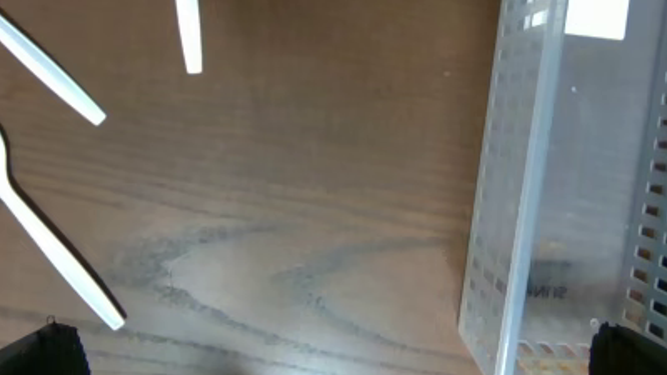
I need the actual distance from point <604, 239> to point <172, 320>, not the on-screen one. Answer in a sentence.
They're about 27.1 cm apart.
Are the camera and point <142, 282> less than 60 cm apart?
yes
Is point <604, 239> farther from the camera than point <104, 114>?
yes
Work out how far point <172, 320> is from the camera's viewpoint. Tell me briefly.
Estimated at 32.1 cm.
